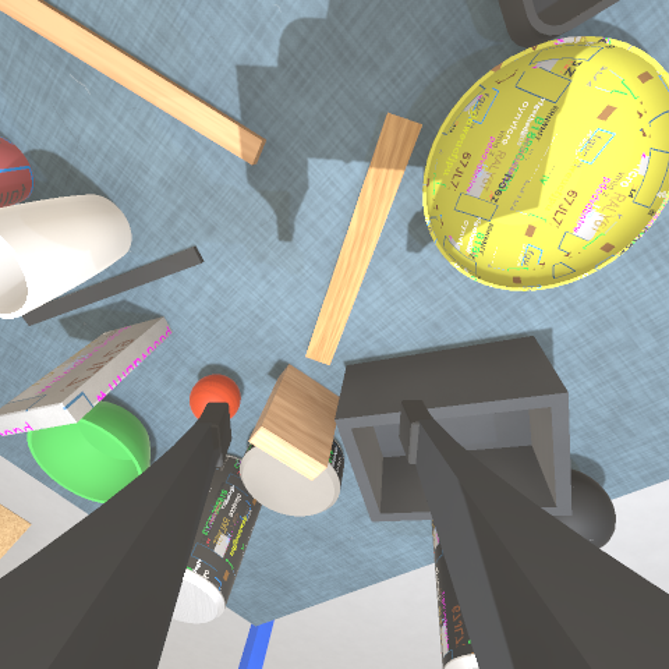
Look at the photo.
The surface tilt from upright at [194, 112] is 90°.
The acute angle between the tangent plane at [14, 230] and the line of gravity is 0°.
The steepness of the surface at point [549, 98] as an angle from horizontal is 29°.
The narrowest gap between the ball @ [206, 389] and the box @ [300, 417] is 2.9 centimetres.
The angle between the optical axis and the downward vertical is 30°.
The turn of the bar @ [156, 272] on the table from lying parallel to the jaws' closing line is 21°.
